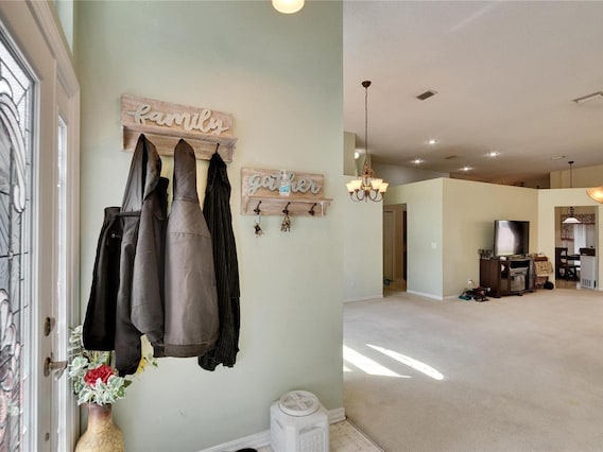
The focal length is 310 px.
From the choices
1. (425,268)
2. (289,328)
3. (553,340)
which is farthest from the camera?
(425,268)

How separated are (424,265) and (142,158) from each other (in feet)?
20.6

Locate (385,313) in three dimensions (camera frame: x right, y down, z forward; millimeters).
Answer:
(1384, 1441, 5159)

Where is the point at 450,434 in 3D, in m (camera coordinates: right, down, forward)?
(0.99, 1.39, 2.10)

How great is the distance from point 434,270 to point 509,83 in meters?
3.64

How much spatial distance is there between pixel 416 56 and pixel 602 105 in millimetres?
3416

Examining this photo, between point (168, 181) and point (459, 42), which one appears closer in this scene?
point (168, 181)

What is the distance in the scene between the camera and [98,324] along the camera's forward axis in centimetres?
134

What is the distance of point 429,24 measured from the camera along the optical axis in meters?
2.86

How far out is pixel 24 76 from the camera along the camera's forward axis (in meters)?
0.90

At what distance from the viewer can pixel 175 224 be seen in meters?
1.31

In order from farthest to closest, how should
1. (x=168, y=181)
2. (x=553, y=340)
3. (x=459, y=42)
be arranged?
(x=553, y=340), (x=459, y=42), (x=168, y=181)

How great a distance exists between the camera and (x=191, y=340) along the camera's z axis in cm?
126

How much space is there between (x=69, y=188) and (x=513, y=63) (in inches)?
170

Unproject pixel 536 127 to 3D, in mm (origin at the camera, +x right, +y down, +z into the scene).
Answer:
(4199, -1757, 5654)

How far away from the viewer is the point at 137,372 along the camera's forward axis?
5.23 feet

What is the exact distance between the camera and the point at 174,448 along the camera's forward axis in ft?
5.56

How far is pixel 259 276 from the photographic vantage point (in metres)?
1.94

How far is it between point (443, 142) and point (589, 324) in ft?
13.0

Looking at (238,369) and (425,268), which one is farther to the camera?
(425,268)

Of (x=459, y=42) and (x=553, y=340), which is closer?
(x=459, y=42)

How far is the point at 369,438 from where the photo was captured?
2028 mm

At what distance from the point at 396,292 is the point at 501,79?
4534mm
